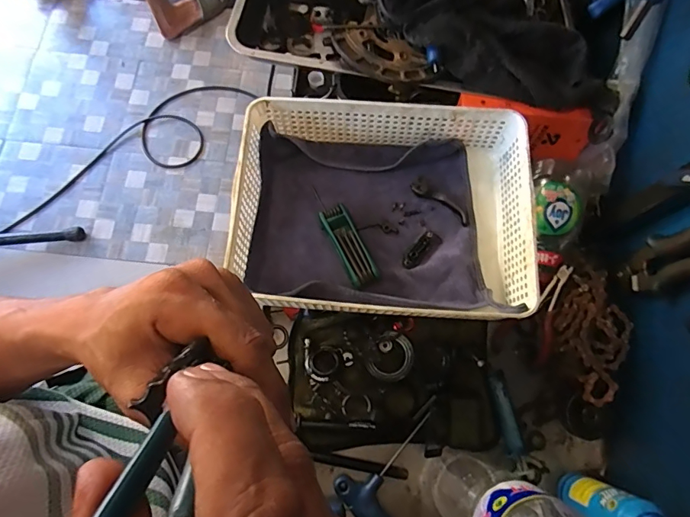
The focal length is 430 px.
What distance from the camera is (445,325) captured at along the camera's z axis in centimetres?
53.7

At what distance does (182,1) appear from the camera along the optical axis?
1.609 m

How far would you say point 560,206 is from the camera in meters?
0.513

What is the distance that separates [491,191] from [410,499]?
1.276 feet

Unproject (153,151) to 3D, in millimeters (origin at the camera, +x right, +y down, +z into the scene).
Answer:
(-686, -383, 1531)

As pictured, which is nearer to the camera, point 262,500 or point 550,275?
point 262,500

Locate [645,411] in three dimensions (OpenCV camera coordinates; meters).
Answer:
(0.313, 0.159, 0.446)

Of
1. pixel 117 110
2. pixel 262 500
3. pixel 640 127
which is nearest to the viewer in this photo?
pixel 262 500

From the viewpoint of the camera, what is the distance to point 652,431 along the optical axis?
1.445 ft

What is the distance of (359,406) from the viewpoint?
507mm

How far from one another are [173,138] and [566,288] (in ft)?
4.730

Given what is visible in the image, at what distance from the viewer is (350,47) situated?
52.1 centimetres

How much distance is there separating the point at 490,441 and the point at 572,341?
152 mm

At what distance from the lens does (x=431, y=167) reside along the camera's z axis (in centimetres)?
56.5

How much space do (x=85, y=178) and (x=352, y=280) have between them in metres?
1.382

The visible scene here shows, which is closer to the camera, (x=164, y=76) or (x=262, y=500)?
(x=262, y=500)

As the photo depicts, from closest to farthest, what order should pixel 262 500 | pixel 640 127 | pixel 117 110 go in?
pixel 262 500, pixel 640 127, pixel 117 110

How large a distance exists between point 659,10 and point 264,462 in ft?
2.014

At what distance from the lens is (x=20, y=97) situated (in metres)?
1.582

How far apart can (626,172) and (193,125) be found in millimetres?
1453

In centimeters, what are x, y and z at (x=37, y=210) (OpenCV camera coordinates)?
(-104.2, -16.4, 145.2)

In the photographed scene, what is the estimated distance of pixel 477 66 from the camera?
0.511 m

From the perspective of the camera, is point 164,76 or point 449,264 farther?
point 164,76
